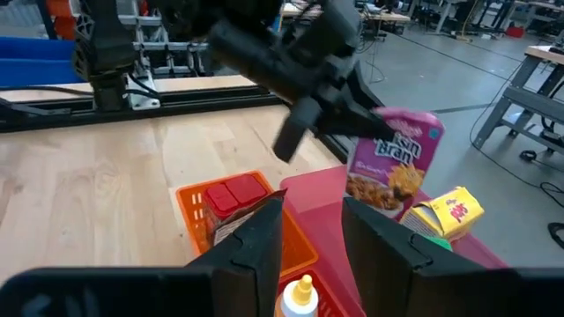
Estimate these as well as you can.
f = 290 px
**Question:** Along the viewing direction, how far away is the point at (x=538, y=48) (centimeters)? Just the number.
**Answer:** 189.9

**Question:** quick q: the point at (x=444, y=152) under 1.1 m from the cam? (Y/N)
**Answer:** N

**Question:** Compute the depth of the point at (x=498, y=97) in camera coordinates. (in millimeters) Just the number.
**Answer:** 3465

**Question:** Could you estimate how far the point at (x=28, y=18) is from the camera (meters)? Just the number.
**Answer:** 2.011

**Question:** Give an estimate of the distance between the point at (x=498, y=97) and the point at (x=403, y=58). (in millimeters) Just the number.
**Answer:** 1391

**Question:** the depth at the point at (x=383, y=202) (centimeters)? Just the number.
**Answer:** 30.0

